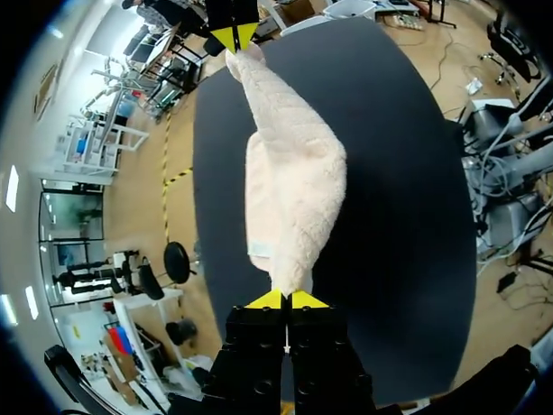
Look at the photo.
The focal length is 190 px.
**Question:** Point to the small white tag.
**Answer:** (258, 251)

**Question:** Find the distance between the point at (168, 252) and the camera. Report lengths in meters.
**Answer:** 1.19

**Question:** Determine the additional camera distance of the point at (202, 312) over the point at (437, 262). Report lengths in meters.
**Answer:** 1.22

